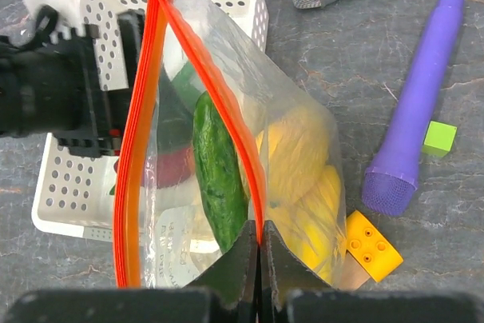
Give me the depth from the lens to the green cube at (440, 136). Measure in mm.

322 millimeters

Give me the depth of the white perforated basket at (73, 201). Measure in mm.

386 millimeters

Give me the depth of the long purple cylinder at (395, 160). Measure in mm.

312 millimeters

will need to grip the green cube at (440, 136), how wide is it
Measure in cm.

2.4 centimeters

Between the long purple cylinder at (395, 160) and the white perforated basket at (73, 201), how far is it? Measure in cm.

34.3 centimeters

